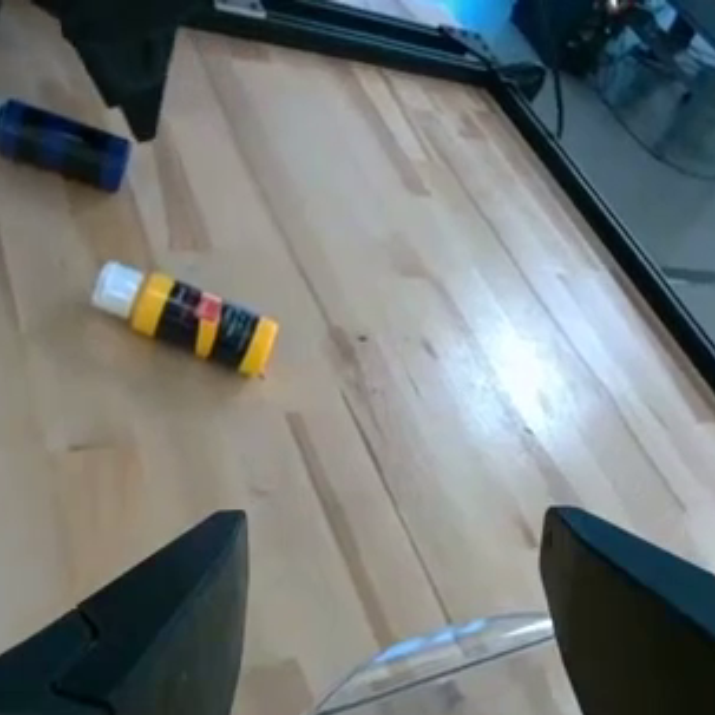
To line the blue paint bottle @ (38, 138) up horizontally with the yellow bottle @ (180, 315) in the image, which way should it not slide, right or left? Left.
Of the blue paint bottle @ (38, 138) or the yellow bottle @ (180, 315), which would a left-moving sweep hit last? The blue paint bottle.
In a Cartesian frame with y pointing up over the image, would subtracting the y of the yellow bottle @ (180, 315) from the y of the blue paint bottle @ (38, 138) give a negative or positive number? Positive.
